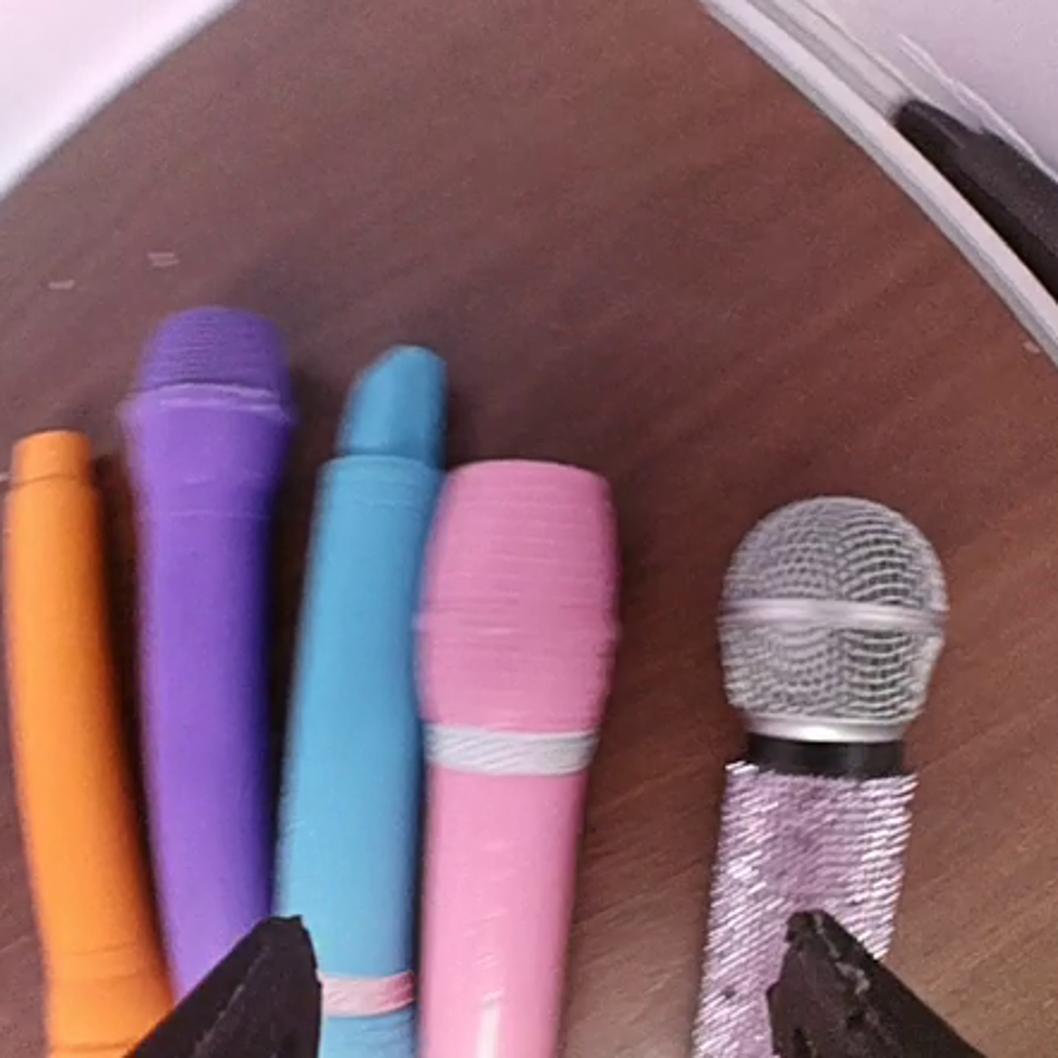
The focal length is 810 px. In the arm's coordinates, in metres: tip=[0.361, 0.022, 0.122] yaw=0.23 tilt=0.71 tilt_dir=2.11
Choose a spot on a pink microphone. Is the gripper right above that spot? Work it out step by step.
Pink microphone: pixel (515, 625)
Going straight down, the gripper lands at: (657, 845)
Error right in the image ≈ -0.024 m
Error up in the image ≈ 0.054 m
Image right, in the arm's axes = (cos(yaw), sin(yaw)) = (cos(0.23), sin(0.23)) = (0.974, 0.228)
Image up, in the arm's axes = (-sin(yaw), cos(yaw)) = (-0.228, 0.974)
Move = error right · image right + error up · image up = -0.024 · (0.974, 0.228) + 0.054 · (-0.228, 0.974) = (-0.036, 0.047) m
Target = tip + move = (0.361, 0.022) + (-0.036, 0.047) = (0.325, 0.069) m
Length of the move = √((-0.036)² + 0.047²) = 0.059 m
Lined up (within 0.02 m)? 0.059 ≥ 0.02, so no
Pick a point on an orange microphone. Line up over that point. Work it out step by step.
Orange microphone: pixel (101, 956)
Going straight down, the gripper lands at: (657, 845)
Error right in the image ≈ -0.152 m
Error up in the image ≈ -0.039 m
Image right, in the arm's axes = (cos(yaw), sin(yaw)) = (cos(0.23), sin(0.23)) = (0.974, 0.228)
Image up, in the arm's axes = (-sin(yaw), cos(yaw)) = (-0.228, 0.974)
Move = error right · image right + error up · image up = -0.152 · (0.974, 0.228) + (-0.039) · (-0.228, 0.974) = (-0.139, -0.073) m
Target = tip + move = (0.361, 0.022) + (-0.139, -0.073) = (0.222, -0.051) m
Length of the move = √((-0.139)² + (-0.073)²) = 0.157 m
Lined up before the move (within 0.02 m)? 0.157 ≥ 0.02, so no
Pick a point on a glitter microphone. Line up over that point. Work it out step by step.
Glitter microphone: pixel (836, 585)
Going straight down, the gripper lands at: (657, 845)
Error right in the image ≈ 0.045 m
Error up in the image ≈ 0.057 m
Image right, in the arm's axes = (cos(yaw), sin(yaw)) = (cos(0.23), sin(0.23)) = (0.974, 0.228)
Image up, in the arm's axes = (-sin(yaw), cos(yaw)) = (-0.228, 0.974)
Move = error right · image right + error up · image up = 0.045 · (0.974, 0.228) + 0.057 · (-0.228, 0.974) = (0.031, 0.066) m
Target = tip + move = (0.361, 0.022) + (0.031, 0.066) = (0.392, 0.088) m
Length of the move = √(0.031² + 0.066²) = 0.073 m
Lined up before the move (within 0.02 m)? 0.073 ≥ 0.02, so no
